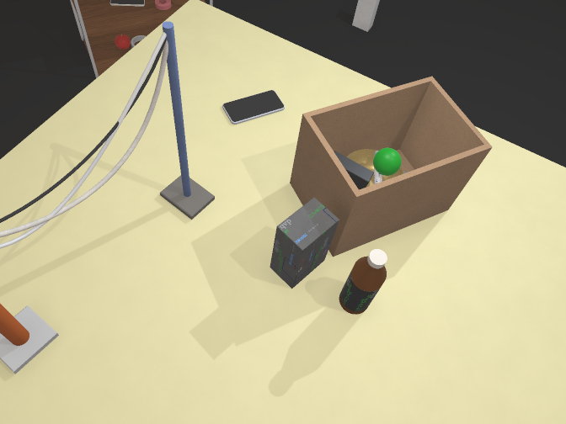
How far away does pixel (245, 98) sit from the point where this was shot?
121.2 cm
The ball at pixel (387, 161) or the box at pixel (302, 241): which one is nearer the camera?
The box
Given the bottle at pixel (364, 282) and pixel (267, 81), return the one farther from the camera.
Pixel (267, 81)
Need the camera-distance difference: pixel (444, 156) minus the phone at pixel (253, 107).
-16.3 cm
